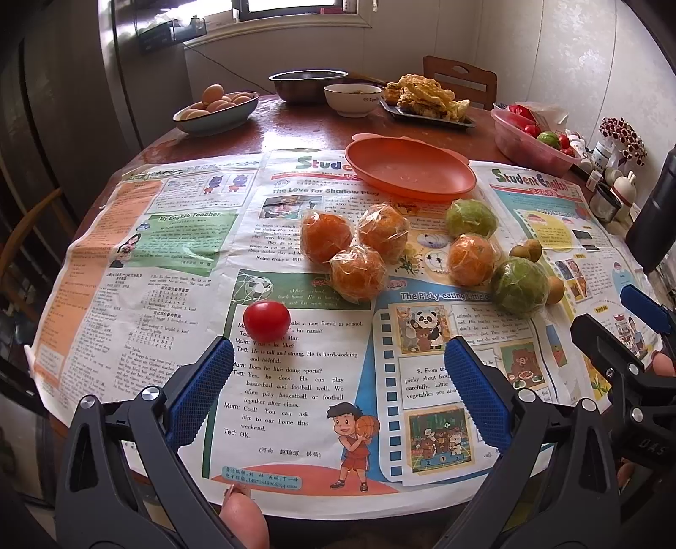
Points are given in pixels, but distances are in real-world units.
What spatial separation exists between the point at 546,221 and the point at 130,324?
1.562 ft

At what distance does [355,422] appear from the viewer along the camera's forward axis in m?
0.133

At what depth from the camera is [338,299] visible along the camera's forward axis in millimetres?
188

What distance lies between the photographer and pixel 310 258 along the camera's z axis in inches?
7.60

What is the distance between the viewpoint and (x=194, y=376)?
0.075 m

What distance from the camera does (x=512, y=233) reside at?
9.60 inches

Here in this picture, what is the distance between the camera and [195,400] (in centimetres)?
7.1

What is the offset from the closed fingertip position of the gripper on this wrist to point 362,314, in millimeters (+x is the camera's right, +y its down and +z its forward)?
(17, -3, 50)

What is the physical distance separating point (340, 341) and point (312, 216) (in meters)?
0.094

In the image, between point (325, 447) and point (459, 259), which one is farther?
point (459, 259)

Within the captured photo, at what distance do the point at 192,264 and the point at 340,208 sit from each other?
0.150m

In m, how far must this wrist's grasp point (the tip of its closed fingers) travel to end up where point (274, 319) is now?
0.044

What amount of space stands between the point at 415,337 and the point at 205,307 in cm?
15.6

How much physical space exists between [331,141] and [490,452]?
41.7 cm

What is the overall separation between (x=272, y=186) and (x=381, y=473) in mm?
283

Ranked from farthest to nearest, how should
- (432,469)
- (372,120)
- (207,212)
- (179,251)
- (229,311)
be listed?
(372,120) → (207,212) → (179,251) → (229,311) → (432,469)

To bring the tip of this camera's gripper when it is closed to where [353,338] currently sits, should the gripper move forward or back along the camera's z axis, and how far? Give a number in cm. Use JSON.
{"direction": "forward", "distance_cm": 3.8}

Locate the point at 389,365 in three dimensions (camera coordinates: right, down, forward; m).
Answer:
(0.033, 0.061, 0.157)

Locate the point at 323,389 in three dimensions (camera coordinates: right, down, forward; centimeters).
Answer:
(-0.8, 7.2, 14.6)

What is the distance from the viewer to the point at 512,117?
407mm

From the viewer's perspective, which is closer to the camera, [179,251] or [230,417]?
[230,417]

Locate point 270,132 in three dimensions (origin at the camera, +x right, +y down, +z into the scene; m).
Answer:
(-0.117, -0.241, 0.400)

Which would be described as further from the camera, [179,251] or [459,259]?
[179,251]

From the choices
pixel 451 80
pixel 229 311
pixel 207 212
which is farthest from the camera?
pixel 451 80

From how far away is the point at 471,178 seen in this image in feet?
0.873

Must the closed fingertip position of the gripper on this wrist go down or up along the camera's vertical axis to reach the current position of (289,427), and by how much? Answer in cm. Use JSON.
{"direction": "down", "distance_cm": 5.7}

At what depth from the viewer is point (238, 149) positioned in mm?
356
